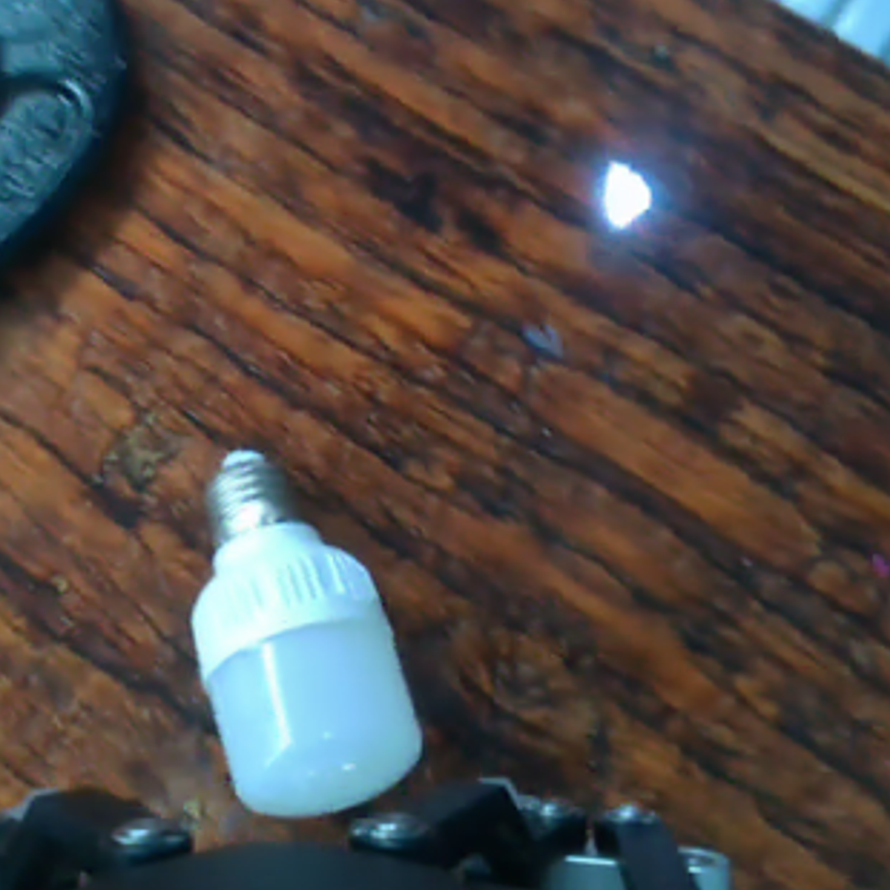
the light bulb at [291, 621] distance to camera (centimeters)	30.8
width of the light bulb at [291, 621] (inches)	1.8
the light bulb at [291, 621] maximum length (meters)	0.096
